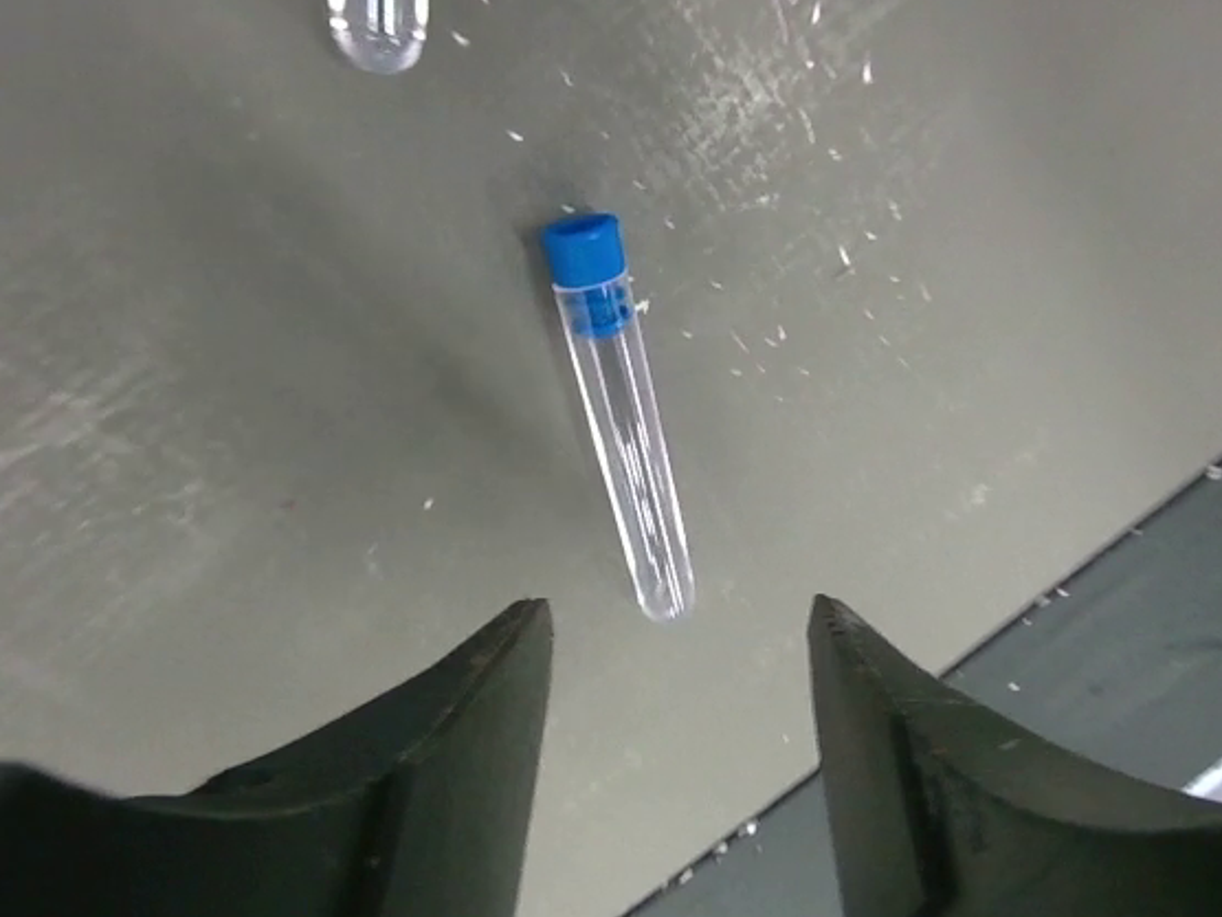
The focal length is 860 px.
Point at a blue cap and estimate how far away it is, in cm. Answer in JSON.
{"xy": [583, 245], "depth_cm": 14.0}
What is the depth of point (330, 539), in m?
0.162
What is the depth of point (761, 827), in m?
0.236
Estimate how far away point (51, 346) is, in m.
0.133
